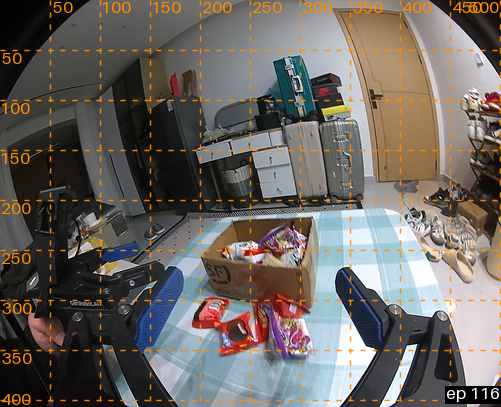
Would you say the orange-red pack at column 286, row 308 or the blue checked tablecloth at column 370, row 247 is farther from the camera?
The blue checked tablecloth

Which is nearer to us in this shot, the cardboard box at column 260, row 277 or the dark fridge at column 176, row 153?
The cardboard box

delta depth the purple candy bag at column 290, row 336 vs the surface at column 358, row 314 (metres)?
0.146 m

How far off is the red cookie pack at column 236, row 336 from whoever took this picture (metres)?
0.268 m

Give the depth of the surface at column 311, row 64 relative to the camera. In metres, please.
1.628 m

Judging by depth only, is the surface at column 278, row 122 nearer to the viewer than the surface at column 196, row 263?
No

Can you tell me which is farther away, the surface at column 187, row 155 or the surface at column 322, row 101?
The surface at column 187, row 155

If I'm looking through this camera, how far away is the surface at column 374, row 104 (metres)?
1.634 m

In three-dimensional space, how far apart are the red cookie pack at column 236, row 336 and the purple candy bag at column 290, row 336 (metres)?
0.097 m

